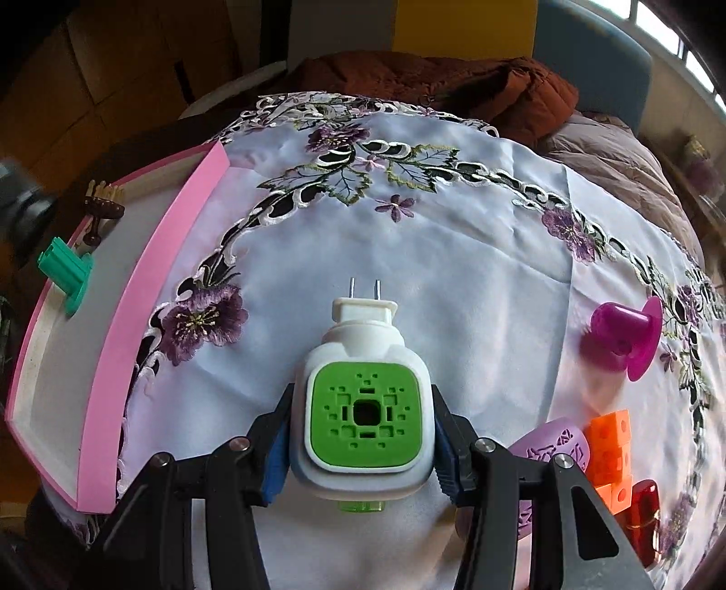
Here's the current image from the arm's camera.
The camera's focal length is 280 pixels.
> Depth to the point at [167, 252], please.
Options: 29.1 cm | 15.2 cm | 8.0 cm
15.2 cm
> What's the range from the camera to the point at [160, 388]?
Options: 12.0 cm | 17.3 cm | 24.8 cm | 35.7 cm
12.0 cm
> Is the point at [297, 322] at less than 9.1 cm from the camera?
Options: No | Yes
No
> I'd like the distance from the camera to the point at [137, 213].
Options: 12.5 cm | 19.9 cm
19.9 cm
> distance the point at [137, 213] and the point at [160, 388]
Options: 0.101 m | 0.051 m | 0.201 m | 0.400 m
0.201 m
